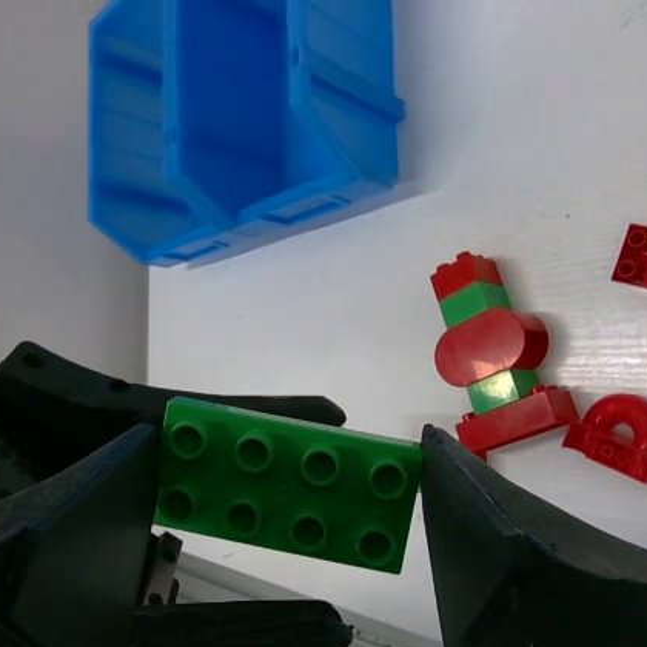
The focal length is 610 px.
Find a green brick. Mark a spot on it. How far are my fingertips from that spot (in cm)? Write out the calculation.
Where the fingertips would meet: pixel (288, 443), depth ~ 14.9 cm
Green brick: pixel (318, 492), depth ~ 14.3 cm
Ahead = object depth - fingertip depth = 14.3 - 14.9 = -0.6 cm
Right of the fingertips ~ 0.7 cm
Down from the fingertips ~ 1.1 cm
Distance = sqrt(ahead**2 + right**2 + down**2) = sqrt((-0.6)**2 + 0.7**2 + 1.1**2) = 1.4 cm
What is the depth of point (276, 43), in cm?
54.1
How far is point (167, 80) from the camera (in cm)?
47.9
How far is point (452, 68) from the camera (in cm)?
42.1
